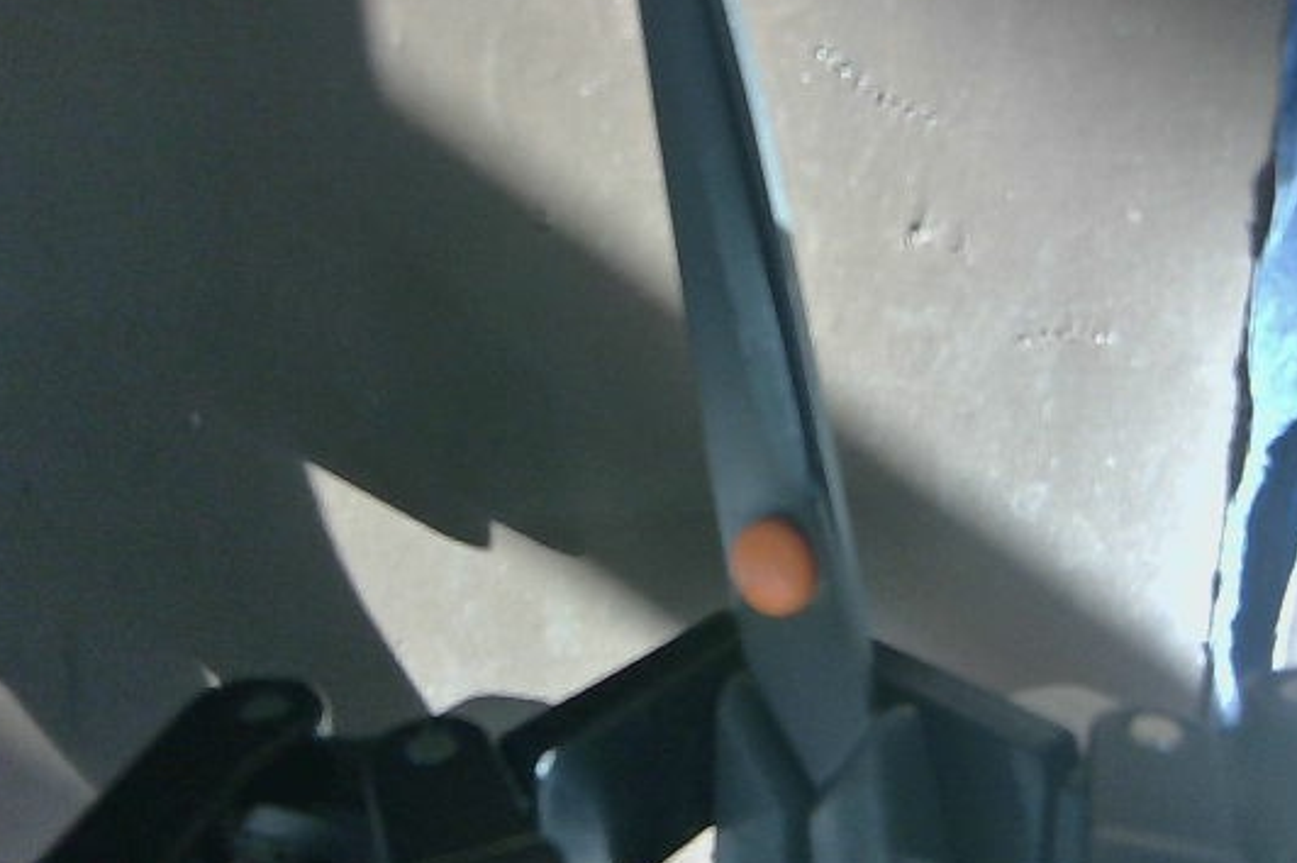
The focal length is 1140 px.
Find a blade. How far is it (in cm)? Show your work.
Pixel: (769, 442)
Opposite edges: (684, 291), (794, 269)
Span in pixels = √((794 - 684)² + (291 - 269)²) = 112 px
True span ≈ 1.1 cm
Depth = focal length · true span / span in pixels = 1140 · 1.1 / 112 = 11.2 cm
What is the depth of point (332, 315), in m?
0.137
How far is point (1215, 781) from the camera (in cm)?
9.3
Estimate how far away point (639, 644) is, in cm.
14.7
